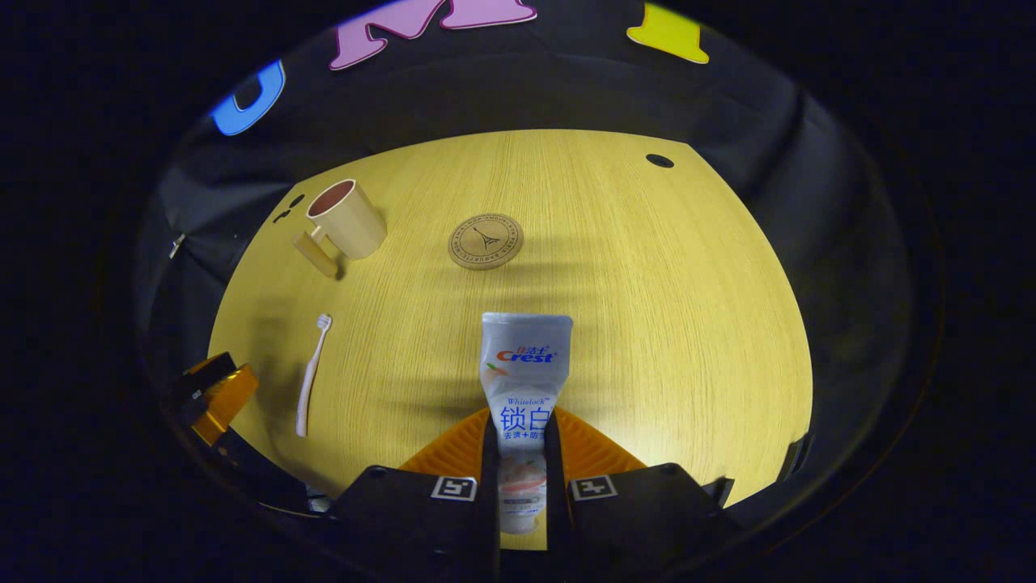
Question: How far back from the lens is the toothpaste?
Answer: ~131 mm

Question: which is deeper the desktop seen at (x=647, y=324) or the coaster
Answer: the coaster

Question: Length of the straight line joining the coaster seen at (x=486, y=241) and the toothpaste seen at (x=524, y=364)?
Answer: ~209 mm

Question: How far should the jaws open to grab the coaster?
Answer: ~90 mm

